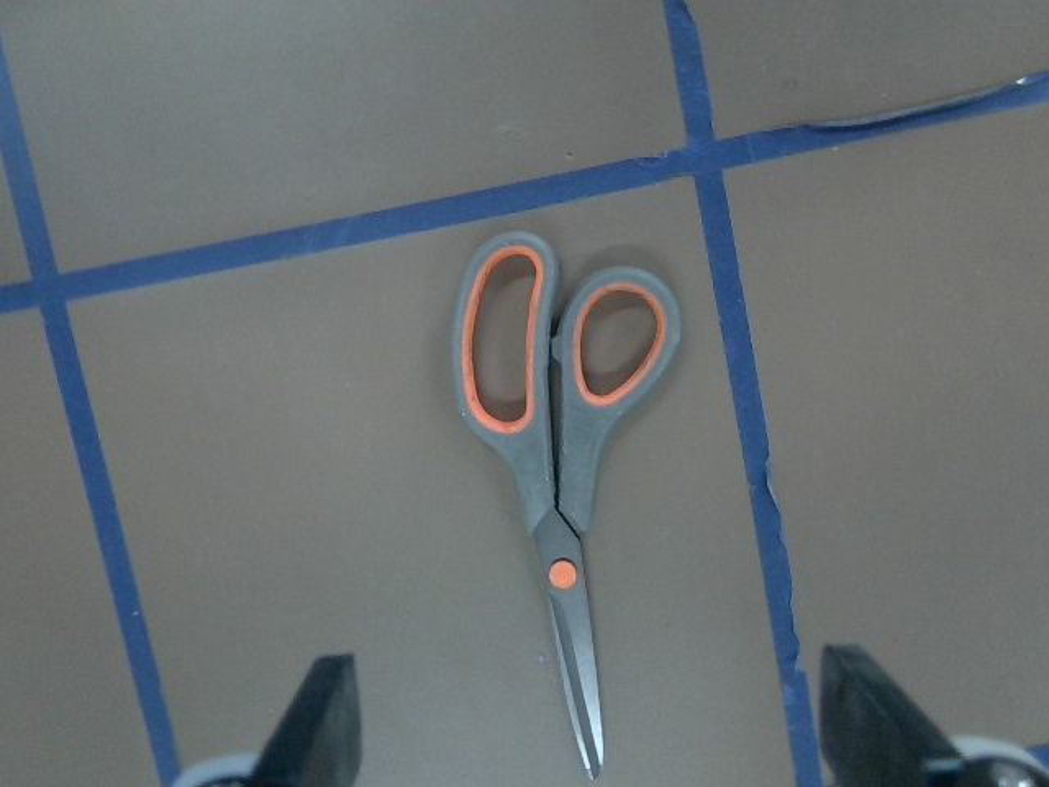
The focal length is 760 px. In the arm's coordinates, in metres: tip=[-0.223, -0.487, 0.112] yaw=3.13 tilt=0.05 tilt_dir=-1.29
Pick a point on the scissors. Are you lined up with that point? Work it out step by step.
Scissors: at (554, 487)
Going straight down, the gripper lands at: (568, 537)
Error right in the image ~ -0.005 m
Error up in the image ~ 0.019 m
Image right, in the arm's axes = (cos(yaw), sin(yaw)) = (cos(3.13), sin(3.13)) = (-1.000, 0.012)
Image up, in the arm's axes = (-sin(yaw), cos(yaw)) = (-0.012, -1.000)
Move = error right * image right + error up * image up = -0.005 * (-1.000, 0.012) + 0.019 * (-0.012, -1.000) = (0.005, -0.019) m
New position = tip + move = (-0.223, -0.487) + (0.005, -0.019) = (-0.218, -0.506) m
Length of the move = sqrt(0.005**2 + (-0.019)**2) = 0.01965 m
Lined up (within 0.02 m)? 0.01965 < 0.02, so yes
